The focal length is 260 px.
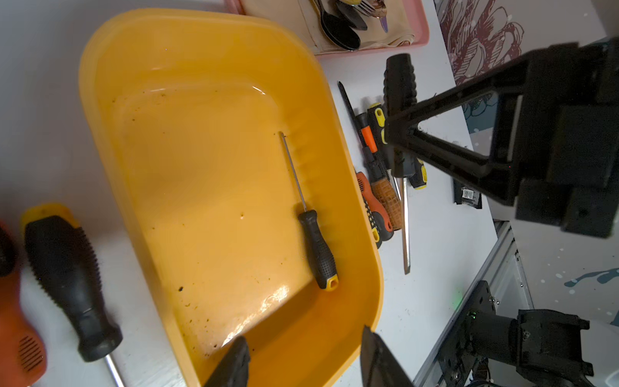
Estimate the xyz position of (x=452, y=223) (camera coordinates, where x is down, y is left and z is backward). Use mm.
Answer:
(50, -251, -457)

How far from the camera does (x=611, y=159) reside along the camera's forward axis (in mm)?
82

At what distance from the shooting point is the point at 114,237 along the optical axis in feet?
0.553

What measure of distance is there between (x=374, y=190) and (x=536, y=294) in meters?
0.623

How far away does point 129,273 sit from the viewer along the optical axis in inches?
6.73

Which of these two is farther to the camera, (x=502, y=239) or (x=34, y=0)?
(x=502, y=239)

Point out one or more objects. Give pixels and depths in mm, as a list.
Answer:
- box [257, 238]: 226 mm

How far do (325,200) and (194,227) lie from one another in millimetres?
115

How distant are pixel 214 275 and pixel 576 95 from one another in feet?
0.719

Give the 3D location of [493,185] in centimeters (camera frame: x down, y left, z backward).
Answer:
(-0.3, -8.1, -11.6)

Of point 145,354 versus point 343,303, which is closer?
point 145,354

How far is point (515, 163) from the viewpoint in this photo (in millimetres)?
103

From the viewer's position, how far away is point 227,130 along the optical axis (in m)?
0.222

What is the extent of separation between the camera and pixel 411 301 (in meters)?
0.358

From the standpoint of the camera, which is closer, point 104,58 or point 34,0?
point 104,58

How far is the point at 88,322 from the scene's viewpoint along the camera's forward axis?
14.3cm

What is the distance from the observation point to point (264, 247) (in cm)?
22.9

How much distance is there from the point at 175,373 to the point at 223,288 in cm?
6.0
